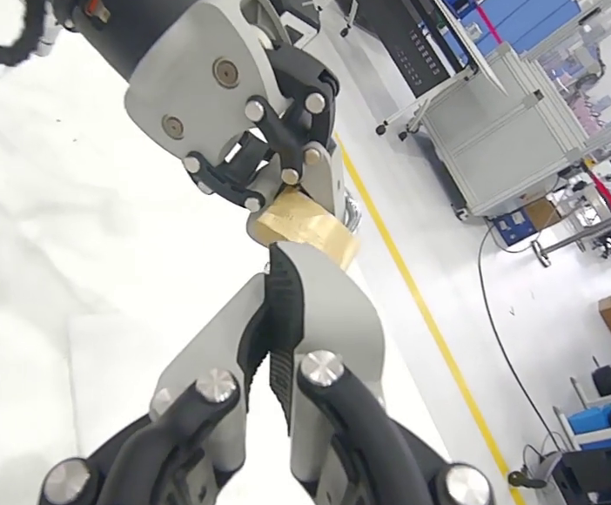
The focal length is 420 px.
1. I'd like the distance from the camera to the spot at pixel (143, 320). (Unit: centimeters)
32.5cm.
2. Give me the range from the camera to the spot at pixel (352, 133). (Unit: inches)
104.1in.
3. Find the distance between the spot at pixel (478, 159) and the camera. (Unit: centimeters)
317.5cm.
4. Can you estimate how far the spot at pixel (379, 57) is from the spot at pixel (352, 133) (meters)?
1.521m.
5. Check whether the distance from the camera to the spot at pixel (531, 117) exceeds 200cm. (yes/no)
Yes.
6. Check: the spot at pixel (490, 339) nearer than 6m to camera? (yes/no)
Yes.
